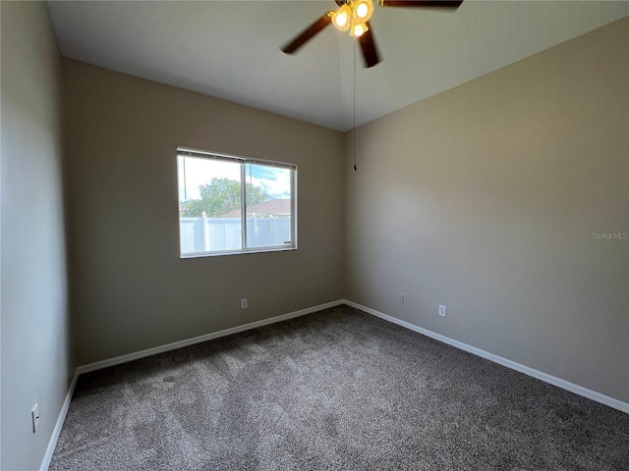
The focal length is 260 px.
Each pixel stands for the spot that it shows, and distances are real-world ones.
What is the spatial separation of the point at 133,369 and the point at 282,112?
3054mm

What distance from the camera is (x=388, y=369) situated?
2.28m

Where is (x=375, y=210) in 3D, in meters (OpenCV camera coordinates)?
(0.81, -0.33, 3.47)

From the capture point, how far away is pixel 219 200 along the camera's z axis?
295 centimetres

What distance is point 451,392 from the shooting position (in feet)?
6.49

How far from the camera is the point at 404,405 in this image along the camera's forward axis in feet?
6.01

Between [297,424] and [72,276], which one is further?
[72,276]

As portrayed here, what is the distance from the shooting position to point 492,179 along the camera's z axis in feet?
7.84

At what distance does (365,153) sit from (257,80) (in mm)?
1683

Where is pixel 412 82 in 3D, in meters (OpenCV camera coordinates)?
(0.94, -1.47, 2.53)

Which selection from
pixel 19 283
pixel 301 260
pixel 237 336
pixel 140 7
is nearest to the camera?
pixel 19 283

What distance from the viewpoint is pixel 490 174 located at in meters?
2.40

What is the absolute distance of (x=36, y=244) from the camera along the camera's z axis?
139cm

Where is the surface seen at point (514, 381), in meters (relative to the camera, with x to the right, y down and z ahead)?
(1.62, 1.18, 2.12)

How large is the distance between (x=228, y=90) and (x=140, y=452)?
293 cm

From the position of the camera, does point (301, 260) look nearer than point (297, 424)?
No

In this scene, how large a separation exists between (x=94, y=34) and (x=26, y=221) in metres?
1.50

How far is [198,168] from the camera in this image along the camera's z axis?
2781 millimetres

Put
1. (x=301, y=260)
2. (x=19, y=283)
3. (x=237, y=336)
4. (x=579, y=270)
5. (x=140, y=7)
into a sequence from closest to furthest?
(x=19, y=283) → (x=140, y=7) → (x=579, y=270) → (x=237, y=336) → (x=301, y=260)

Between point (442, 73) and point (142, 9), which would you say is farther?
point (442, 73)

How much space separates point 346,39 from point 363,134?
170cm

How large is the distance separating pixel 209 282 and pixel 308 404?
163 centimetres

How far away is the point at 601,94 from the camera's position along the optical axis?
1.82m
